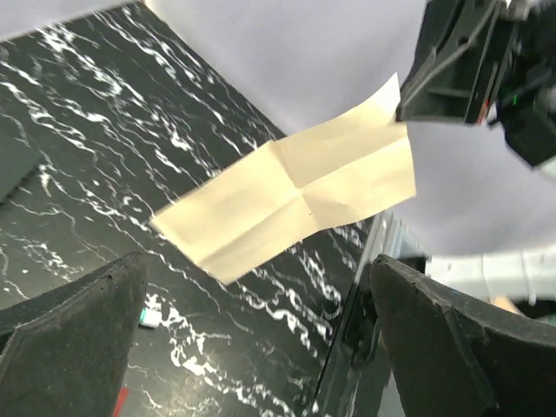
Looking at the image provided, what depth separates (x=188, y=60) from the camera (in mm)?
781

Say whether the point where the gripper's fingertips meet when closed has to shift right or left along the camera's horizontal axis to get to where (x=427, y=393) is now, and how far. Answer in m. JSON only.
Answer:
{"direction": "right", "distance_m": 0.047}

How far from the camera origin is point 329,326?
64.5cm

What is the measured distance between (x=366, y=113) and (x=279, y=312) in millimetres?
403

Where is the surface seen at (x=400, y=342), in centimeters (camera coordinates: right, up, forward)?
(3.8, -4.2, 11.7)

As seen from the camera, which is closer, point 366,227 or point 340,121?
point 340,121

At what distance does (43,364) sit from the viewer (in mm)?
77

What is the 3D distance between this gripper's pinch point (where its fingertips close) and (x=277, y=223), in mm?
171

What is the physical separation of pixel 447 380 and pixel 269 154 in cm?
21.5

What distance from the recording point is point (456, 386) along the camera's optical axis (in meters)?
0.09

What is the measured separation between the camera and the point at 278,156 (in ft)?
0.94

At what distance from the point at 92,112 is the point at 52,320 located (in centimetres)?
58.3

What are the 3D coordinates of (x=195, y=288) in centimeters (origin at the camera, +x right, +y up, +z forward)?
(-11.9, -11.5, 53.4)

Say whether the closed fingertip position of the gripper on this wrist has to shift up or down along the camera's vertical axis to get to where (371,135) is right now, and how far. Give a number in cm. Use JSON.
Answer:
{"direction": "up", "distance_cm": 7.5}

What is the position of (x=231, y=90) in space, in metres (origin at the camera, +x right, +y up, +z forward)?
(-0.101, 0.255, 0.813)

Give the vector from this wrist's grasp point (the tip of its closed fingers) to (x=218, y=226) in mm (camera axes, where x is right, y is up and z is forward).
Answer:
(-39, 5, 148)

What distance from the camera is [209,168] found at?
666 millimetres

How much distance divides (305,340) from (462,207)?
0.48 m

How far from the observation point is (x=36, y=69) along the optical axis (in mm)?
559

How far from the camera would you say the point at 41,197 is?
470mm

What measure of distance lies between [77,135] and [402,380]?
1.866ft

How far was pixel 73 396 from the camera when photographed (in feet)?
0.29

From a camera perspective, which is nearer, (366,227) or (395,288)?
(395,288)

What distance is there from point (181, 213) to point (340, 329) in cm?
46.3

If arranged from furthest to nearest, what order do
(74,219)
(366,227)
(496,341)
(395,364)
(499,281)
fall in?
(366,227)
(499,281)
(74,219)
(395,364)
(496,341)

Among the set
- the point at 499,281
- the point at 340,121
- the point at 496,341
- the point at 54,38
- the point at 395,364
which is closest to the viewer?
the point at 496,341

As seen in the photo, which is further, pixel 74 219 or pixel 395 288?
pixel 74 219
